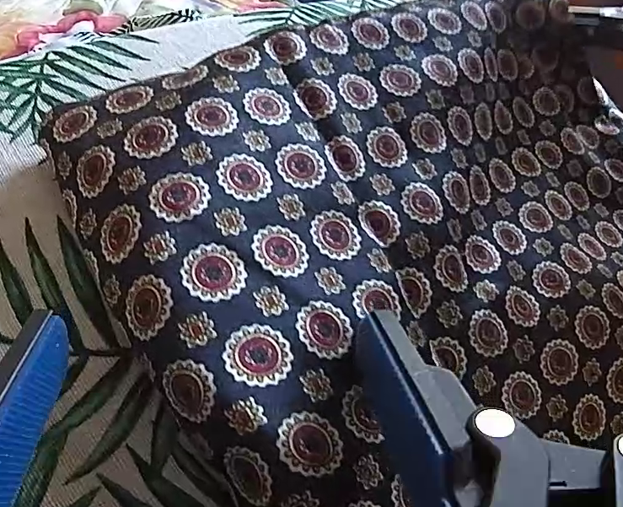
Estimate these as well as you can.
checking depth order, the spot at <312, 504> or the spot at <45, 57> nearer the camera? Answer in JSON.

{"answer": "spot at <312, 504>"}

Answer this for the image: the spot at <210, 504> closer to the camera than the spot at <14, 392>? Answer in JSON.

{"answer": false}

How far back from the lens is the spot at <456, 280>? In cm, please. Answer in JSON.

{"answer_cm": 16.1}

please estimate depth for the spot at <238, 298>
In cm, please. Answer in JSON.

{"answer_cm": 12.3}

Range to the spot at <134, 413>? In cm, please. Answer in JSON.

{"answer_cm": 12.1}

